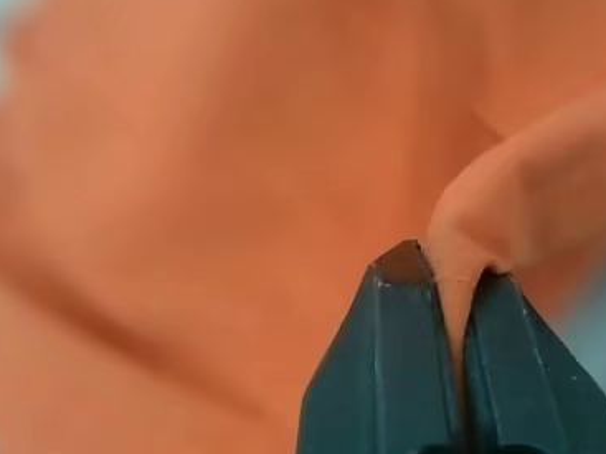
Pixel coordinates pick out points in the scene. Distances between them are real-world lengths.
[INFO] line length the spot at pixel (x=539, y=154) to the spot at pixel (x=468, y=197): 1.3 cm
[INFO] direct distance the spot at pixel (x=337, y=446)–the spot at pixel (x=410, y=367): 1.1 cm
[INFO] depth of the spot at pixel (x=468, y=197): 8.1 cm
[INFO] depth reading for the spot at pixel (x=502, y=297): 7.3 cm
